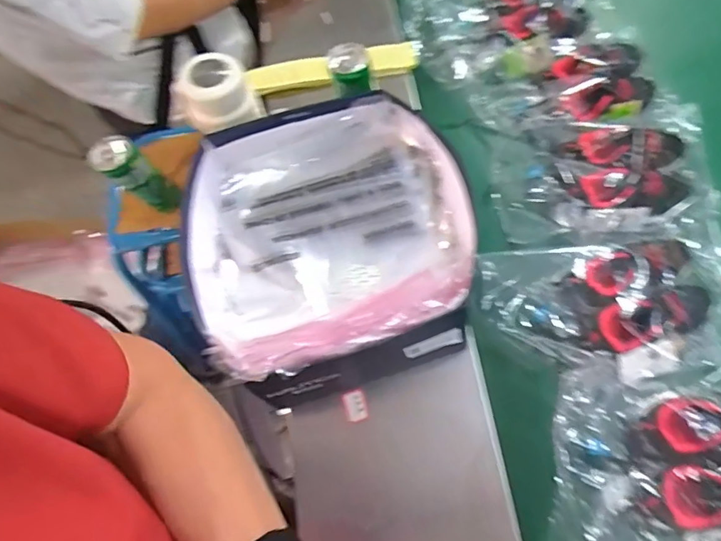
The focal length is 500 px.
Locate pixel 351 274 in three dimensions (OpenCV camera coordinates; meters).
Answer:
(-0.007, 0.004, 0.632)

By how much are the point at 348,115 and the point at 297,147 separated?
8.4 centimetres

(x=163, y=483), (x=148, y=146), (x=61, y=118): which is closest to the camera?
(x=163, y=483)

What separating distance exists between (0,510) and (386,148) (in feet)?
1.83

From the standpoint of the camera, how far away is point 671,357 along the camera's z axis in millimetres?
542

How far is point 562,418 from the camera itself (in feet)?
1.58

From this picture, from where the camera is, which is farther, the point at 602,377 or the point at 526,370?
the point at 526,370

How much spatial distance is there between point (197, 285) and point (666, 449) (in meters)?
0.57

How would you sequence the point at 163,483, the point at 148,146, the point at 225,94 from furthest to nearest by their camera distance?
the point at 148,146
the point at 225,94
the point at 163,483

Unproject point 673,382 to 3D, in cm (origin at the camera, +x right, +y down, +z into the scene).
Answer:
(36.9, 13.2, 54.8)

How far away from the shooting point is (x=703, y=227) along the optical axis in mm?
627

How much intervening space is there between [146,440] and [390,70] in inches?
25.57

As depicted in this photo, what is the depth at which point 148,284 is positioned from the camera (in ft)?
3.03

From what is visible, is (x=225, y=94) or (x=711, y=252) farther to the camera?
(x=225, y=94)

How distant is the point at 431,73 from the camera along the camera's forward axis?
0.78 meters

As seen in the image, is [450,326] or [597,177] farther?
[597,177]

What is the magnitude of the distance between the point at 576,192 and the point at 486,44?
0.29 meters

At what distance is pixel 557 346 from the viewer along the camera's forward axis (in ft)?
1.90

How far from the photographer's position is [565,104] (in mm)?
664

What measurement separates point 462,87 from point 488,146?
0.11 metres

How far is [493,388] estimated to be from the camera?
0.63m

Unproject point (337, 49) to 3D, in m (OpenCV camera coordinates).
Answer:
(-0.027, -0.297, 0.673)

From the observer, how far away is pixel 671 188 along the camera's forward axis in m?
0.62
